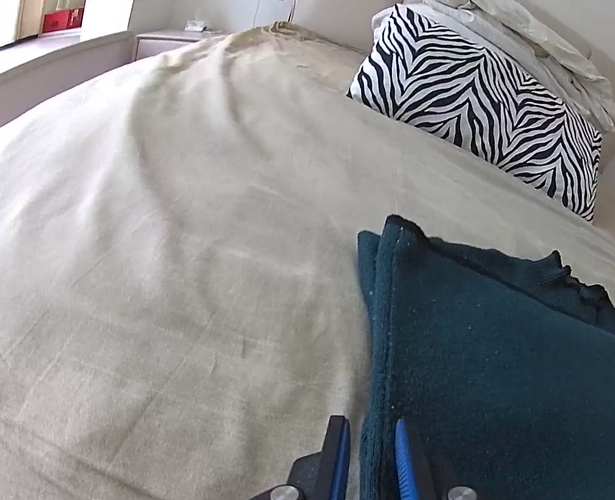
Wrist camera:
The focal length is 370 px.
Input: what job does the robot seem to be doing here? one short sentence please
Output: it seems to be folding or handling a piece of clothing on a bed.
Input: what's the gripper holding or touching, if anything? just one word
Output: fabric
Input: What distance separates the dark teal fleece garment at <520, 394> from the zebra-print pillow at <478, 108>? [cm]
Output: 63.0 centimeters
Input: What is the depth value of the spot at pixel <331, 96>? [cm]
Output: 60.4 centimeters
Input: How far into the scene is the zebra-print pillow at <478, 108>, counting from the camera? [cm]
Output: 63.6 centimeters
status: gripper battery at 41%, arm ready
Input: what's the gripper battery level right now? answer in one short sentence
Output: the gripper battery is at 41%.
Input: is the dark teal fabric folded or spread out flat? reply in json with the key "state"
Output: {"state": "folded"}
